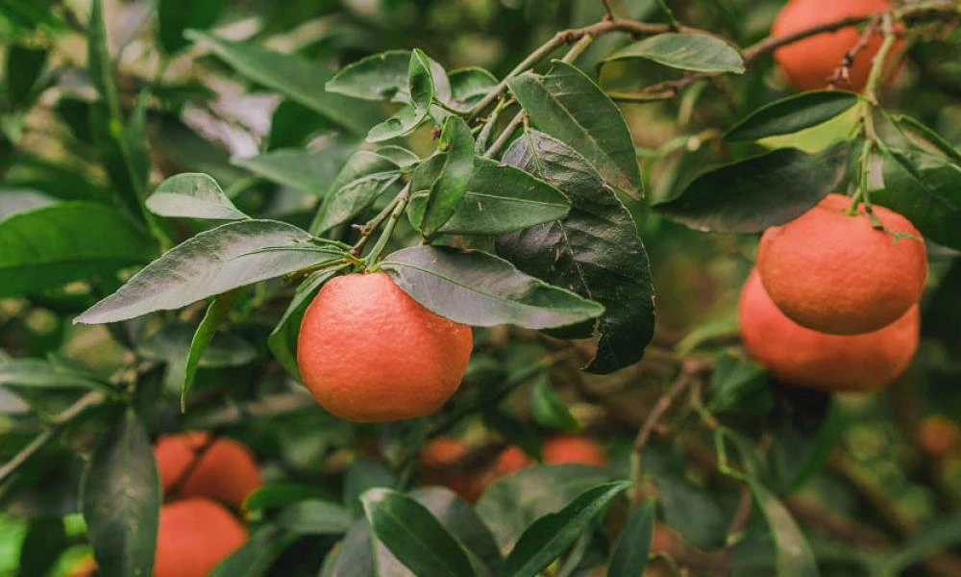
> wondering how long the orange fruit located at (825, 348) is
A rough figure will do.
around 7 cm
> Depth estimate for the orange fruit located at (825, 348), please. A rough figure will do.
around 54 cm
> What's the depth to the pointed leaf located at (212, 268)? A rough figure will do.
around 40 cm
